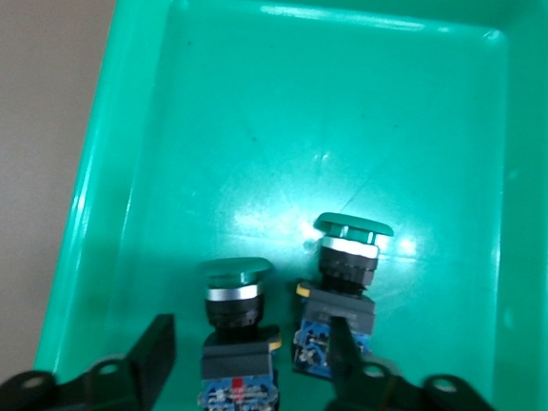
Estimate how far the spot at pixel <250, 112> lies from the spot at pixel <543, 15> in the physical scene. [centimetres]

17.5 centimeters.

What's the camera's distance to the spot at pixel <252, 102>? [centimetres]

22.1 centimeters.

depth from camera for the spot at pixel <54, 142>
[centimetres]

22.2 centimeters.

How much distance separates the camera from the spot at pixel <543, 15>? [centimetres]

20.3 centimeters.

